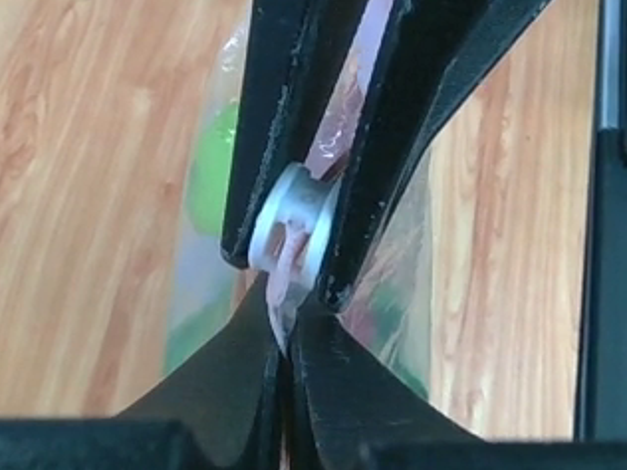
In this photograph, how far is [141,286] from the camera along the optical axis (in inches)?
18.18

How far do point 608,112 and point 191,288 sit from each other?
0.966 feet

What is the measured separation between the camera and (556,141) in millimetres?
506

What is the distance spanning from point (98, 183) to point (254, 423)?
429 millimetres

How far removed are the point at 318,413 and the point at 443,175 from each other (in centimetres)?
42.8

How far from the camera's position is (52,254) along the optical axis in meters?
0.465

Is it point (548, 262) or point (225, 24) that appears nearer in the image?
point (548, 262)

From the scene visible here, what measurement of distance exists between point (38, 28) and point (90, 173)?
4.65 inches

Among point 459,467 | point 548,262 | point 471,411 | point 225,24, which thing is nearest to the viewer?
point 459,467

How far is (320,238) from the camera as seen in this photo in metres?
0.103

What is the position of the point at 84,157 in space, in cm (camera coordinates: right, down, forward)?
(-14.6, -4.9, 48.8)

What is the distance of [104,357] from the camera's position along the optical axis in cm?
44.7

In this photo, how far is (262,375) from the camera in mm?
89

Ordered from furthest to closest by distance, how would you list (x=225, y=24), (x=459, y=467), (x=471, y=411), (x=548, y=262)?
(x=225, y=24)
(x=548, y=262)
(x=471, y=411)
(x=459, y=467)

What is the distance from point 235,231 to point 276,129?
1.7 cm

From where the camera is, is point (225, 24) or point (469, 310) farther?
point (225, 24)

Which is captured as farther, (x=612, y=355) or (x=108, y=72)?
(x=108, y=72)

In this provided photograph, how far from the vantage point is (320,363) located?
0.305 ft

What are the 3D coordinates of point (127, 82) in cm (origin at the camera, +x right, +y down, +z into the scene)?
(-12.4, -10.2, 50.7)

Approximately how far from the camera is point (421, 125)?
0.093 m

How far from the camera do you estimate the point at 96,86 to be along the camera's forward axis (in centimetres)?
50.5

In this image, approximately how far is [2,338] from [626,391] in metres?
0.359

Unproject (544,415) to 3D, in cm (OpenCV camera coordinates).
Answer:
(13.0, 10.2, 44.8)
